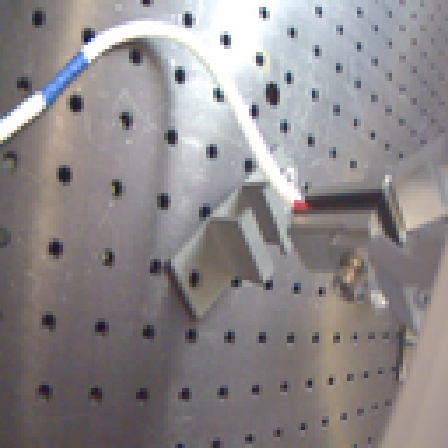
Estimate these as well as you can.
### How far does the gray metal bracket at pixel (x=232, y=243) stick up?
Around 1.1 inches.

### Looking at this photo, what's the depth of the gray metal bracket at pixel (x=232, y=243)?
Around 7.2 inches.

